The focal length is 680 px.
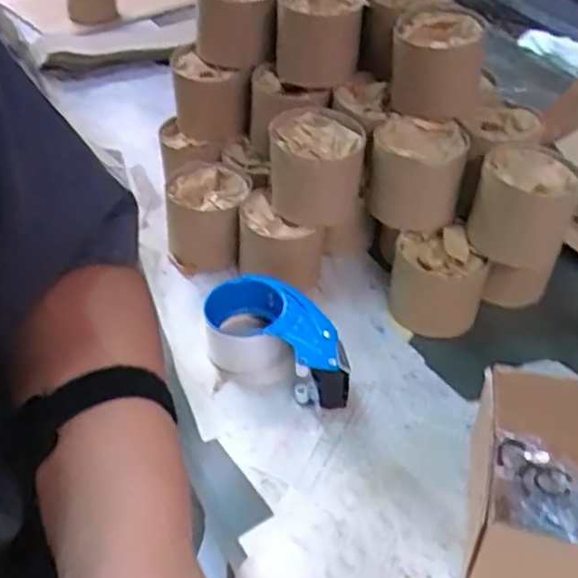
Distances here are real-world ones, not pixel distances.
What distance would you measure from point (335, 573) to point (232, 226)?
1.171 ft

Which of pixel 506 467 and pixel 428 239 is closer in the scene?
pixel 506 467

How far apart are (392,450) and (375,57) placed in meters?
0.417

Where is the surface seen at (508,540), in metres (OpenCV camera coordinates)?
(0.143, 0.163, 0.447)

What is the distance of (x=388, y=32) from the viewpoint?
68.8cm

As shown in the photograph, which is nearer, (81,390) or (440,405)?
(81,390)

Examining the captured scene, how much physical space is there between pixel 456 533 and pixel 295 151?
0.366 meters

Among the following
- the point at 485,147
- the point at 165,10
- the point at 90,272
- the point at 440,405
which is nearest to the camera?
the point at 90,272

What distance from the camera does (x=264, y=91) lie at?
29.79 inches

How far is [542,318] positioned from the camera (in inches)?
27.60

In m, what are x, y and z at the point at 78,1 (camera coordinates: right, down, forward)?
(-0.388, -0.530, 1.236)

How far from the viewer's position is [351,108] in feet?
2.394

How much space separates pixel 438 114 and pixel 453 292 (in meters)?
0.244

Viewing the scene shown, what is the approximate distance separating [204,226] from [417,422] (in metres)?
0.299

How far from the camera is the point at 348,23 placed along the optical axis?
73.4cm

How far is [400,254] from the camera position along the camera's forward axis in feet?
2.162

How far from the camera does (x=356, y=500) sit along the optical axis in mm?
548

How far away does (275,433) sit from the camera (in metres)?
0.606

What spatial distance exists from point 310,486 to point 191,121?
46.2 centimetres

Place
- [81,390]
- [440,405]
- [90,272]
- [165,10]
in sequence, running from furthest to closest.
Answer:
[165,10]
[440,405]
[90,272]
[81,390]

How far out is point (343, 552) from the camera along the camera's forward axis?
51.3 centimetres

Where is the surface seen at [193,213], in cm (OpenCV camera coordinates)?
(-10.2, -8.1, 72.3)
